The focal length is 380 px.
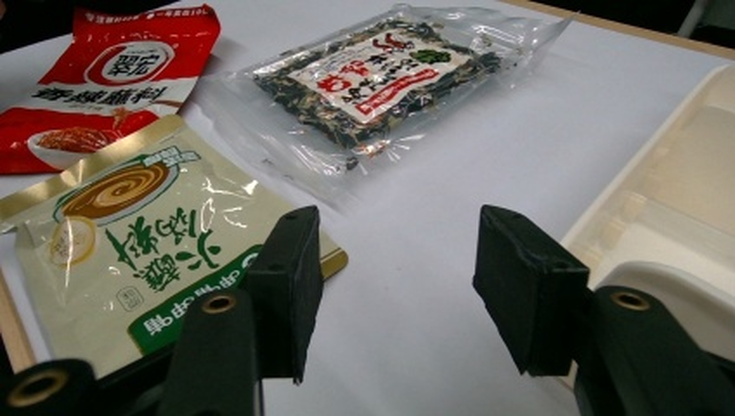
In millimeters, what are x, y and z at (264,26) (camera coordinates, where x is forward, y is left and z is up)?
(415, 114, 201)

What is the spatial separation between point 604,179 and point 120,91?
1.251ft

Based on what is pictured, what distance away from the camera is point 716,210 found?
0.692ft

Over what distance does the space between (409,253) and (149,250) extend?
5.76 inches

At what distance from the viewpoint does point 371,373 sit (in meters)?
0.164

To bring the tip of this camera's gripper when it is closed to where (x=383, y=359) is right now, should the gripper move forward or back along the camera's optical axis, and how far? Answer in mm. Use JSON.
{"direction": "forward", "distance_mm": 55}

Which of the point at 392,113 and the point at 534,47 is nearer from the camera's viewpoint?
the point at 392,113

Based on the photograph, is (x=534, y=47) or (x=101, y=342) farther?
(x=534, y=47)

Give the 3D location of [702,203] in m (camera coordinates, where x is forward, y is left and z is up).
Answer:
(0.215, -0.193, 0.003)

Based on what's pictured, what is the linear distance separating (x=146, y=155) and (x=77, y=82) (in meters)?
0.158

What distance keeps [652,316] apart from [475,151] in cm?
20.7

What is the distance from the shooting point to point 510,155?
10.04 inches

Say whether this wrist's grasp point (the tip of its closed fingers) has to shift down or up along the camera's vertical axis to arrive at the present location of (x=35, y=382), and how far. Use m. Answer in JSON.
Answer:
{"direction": "down", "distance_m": 0.019}

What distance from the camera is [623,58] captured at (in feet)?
1.103

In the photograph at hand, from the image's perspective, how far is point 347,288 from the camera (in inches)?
7.59

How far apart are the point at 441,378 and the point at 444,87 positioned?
206 millimetres

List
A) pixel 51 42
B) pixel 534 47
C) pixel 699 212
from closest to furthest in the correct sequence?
pixel 699 212 → pixel 534 47 → pixel 51 42

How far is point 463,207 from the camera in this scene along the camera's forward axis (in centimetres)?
22.5

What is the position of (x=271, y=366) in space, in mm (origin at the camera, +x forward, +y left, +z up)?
(75, 19, -32)

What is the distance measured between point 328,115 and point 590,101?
20.4 centimetres

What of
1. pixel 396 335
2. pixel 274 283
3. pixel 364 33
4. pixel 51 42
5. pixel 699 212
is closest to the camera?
pixel 274 283

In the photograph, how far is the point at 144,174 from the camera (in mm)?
245

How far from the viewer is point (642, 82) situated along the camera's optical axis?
0.309 meters

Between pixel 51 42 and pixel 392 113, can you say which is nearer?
pixel 392 113

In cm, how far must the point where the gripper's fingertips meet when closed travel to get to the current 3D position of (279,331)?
5.0

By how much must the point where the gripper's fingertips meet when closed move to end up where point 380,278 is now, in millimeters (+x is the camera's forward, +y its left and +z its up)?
(83, 2, -30)

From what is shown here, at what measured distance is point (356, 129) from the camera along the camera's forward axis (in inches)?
10.26
